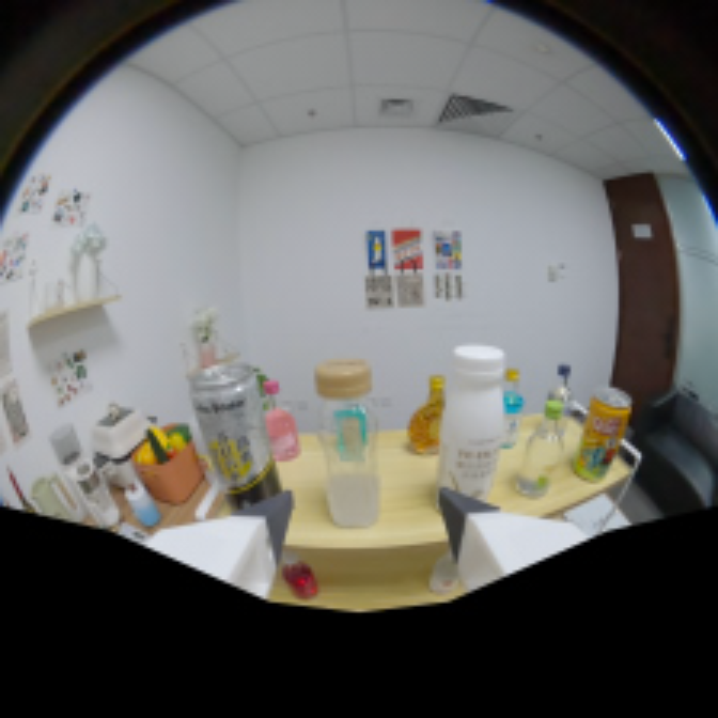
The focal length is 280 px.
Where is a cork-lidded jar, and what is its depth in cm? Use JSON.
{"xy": [347, 443], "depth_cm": 18.8}
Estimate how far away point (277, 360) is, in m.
2.101
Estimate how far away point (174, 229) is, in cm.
107.1
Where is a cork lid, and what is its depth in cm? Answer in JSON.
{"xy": [344, 379], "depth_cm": 17.8}
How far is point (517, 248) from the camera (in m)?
1.809
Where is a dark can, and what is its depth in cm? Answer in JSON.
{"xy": [225, 437], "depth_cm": 18.1}
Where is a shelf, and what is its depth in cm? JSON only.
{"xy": [386, 536], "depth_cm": 20.2}
